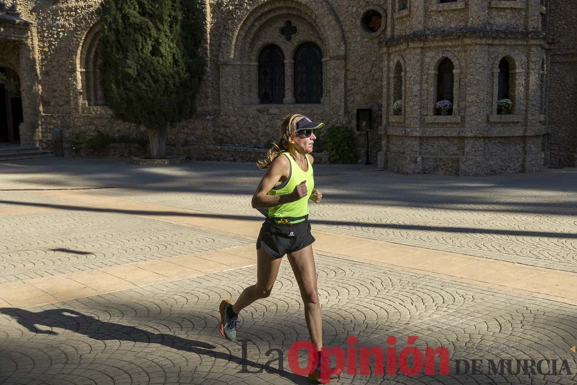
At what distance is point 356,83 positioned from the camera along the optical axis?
20656 mm

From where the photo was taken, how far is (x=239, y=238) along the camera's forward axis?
30.2ft

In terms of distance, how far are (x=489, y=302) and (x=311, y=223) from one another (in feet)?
15.8

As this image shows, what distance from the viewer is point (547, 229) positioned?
9578mm

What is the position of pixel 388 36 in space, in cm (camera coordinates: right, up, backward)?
(310, 485, -1861)

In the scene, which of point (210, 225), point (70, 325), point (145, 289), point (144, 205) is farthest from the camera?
point (144, 205)

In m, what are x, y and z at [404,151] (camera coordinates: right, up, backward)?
(3.48, 1.24, -18.02)

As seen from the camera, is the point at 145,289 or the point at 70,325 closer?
the point at 70,325

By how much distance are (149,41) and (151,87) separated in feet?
5.18

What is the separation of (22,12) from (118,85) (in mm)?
8750

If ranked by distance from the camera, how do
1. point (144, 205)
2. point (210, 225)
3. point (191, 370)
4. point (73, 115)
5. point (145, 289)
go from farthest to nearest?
point (73, 115)
point (144, 205)
point (210, 225)
point (145, 289)
point (191, 370)

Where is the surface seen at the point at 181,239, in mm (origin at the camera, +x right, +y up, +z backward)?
(-1658, -723, -9227)

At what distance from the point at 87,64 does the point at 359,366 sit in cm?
2459

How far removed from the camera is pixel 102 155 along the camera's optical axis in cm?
2573

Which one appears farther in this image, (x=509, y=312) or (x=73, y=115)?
(x=73, y=115)

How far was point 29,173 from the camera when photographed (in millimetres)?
19453

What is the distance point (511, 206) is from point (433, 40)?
22.5ft

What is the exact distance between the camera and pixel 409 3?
17.4 meters

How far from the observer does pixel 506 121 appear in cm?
1708

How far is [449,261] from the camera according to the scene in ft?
25.0

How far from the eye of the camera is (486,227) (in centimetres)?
984

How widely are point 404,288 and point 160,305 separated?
2.59 m

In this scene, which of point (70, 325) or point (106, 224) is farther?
point (106, 224)
